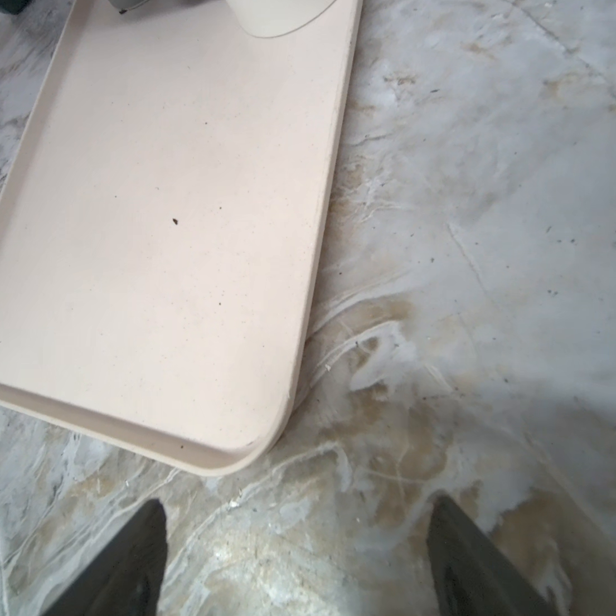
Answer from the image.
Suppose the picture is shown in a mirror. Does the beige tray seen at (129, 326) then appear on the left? No
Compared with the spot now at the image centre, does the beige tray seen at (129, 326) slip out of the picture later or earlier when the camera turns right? Earlier
